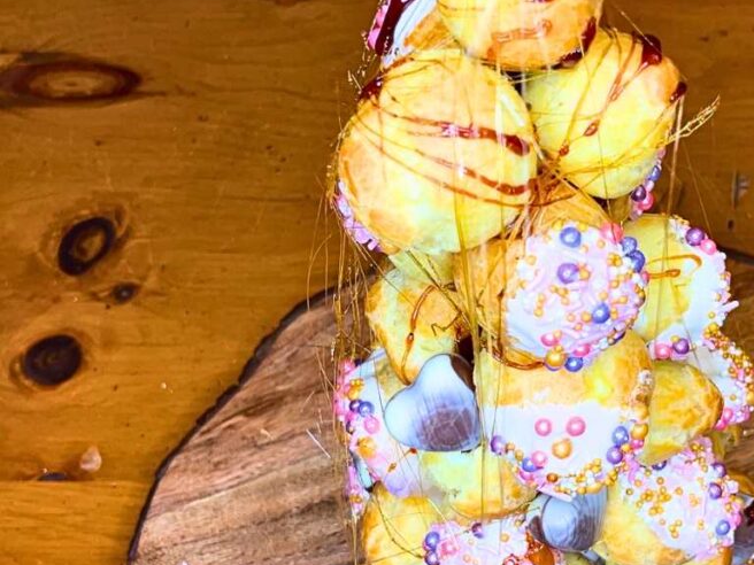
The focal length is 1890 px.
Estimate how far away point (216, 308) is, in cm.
74.0
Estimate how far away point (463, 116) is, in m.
0.488
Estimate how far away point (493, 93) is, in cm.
49.2
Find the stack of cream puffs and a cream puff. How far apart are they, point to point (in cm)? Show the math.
Stack of cream puffs: pixel (538, 369), depth ≈ 52.5 cm
Cream puff: pixel (437, 154), depth ≈ 49.0 cm
Gap across the image ≈ 6.1 cm
Depth gap = 52.5 − 49.0 = 3.5 cm
Total distance = √(gap across the image² + depth gap²) = √(6.1² + 3.5²) = 7.0 cm
